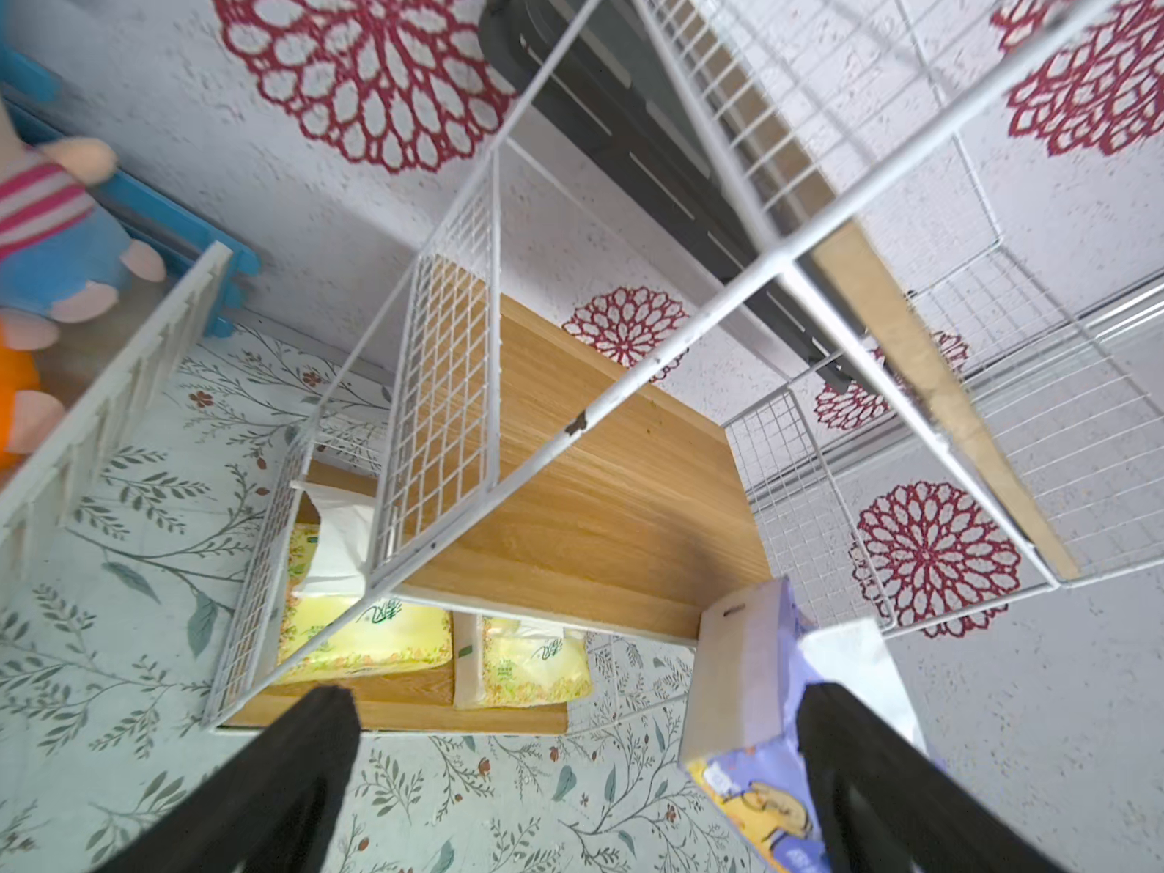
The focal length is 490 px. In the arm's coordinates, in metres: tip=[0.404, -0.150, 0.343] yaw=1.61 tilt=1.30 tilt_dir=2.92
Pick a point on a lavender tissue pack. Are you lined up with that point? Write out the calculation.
Lavender tissue pack: at (764, 653)
Spot straight below the gripper: (187, 837)
Offset right in the picture: about 0.140 m
Offset up in the picture: about 0.053 m
Picture right, in the arm's axes = (cos(yaw), sin(yaw)) = (cos(1.61), sin(1.61)) = (-0.039, 0.999)
Picture up, in the arm's axes = (-sin(yaw), cos(yaw)) = (-0.999, -0.039)
Move = offset right * picture right + offset up * picture up = 0.140 * (-0.039, 0.999) + 0.053 * (-0.999, -0.039) = (-0.058, 0.138) m
Target = tip + move = (0.404, -0.150) + (-0.058, 0.138) = (0.346, -0.012) m
Length of the move = sqrt((-0.058)^2 + 0.138^2) = 0.150 m
Lined up (within 0.02 m)? 0.150 >= 0.02, so no
